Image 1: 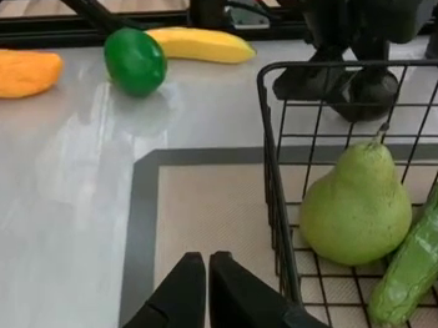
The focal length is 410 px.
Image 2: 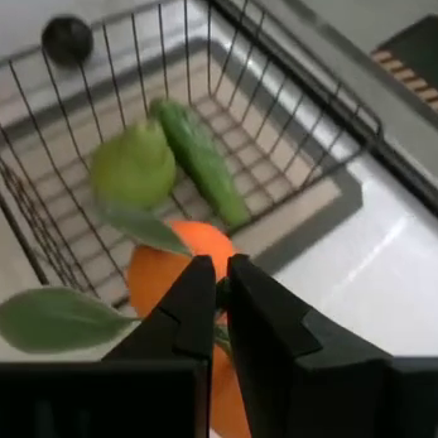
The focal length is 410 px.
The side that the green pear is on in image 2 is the left.
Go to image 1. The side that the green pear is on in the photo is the right.
